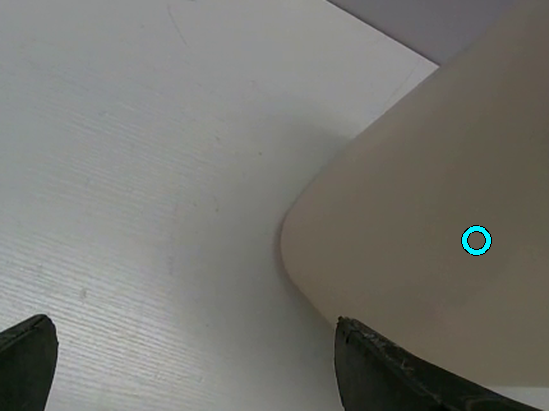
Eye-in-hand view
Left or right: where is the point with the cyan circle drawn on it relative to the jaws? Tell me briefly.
Should be right.
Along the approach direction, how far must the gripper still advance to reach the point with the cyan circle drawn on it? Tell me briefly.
Around 8.4 cm to go.
